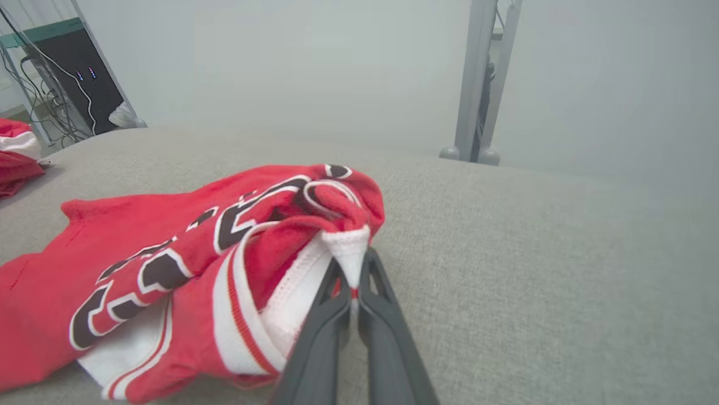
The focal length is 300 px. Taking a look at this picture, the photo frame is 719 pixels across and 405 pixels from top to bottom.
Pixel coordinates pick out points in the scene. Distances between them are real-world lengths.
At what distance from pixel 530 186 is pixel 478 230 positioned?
98 mm

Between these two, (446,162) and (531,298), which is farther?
(446,162)

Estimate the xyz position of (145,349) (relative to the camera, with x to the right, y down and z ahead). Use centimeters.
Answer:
(-10.6, 7.2, 13.9)

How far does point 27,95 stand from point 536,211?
2.244m

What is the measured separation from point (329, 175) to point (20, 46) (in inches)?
82.63

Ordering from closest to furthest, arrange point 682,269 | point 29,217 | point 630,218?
point 682,269 → point 630,218 → point 29,217

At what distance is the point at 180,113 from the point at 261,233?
3.081 feet

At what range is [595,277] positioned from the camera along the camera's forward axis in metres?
0.191

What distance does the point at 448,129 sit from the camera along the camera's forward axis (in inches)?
23.71

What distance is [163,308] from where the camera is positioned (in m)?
0.144

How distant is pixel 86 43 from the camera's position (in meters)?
1.436

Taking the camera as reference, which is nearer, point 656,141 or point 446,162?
point 446,162

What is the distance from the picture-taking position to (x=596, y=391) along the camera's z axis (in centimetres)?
13.5

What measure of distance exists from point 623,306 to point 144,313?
26.7 cm

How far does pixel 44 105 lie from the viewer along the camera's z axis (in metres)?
1.493

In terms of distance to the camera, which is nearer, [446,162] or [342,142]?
[446,162]

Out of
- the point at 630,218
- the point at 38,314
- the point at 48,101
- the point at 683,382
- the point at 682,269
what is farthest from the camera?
the point at 48,101

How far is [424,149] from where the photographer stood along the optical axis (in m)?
0.642

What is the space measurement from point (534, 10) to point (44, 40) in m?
1.949

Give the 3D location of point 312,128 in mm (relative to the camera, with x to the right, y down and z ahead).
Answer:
(-112, -171, 721)

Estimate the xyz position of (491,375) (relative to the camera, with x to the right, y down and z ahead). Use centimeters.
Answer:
(6.5, 8.6, 14.3)

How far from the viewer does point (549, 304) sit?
175 millimetres

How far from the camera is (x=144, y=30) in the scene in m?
0.745
